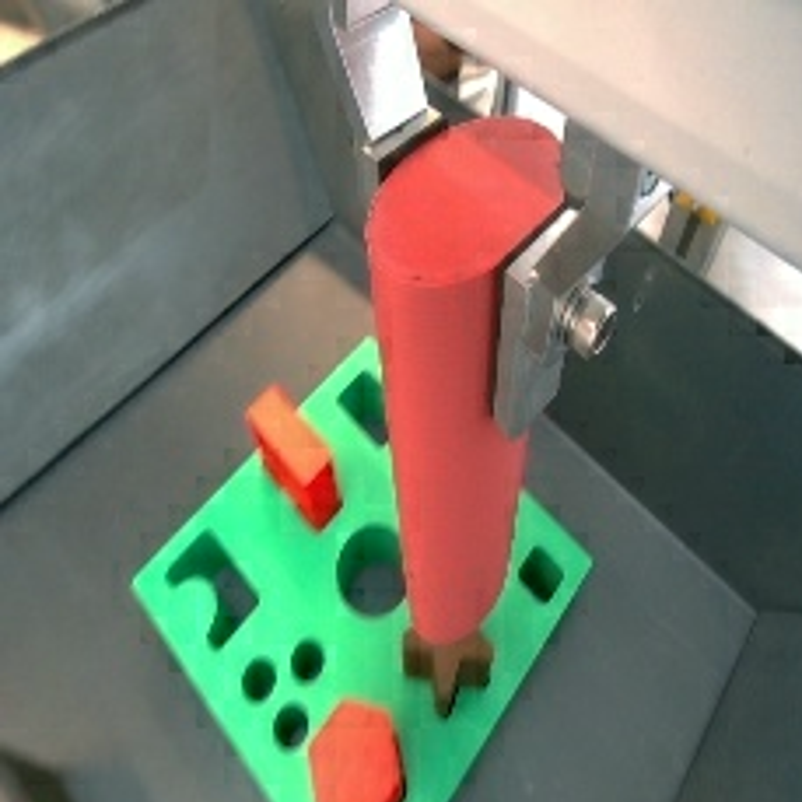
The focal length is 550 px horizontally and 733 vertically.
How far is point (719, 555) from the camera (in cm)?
43.5
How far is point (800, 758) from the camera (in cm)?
34.3
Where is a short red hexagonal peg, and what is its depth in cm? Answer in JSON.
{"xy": [355, 754], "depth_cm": 28.8}
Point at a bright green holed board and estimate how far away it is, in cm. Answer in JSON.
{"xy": [260, 611], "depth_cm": 36.8}
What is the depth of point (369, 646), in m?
0.362
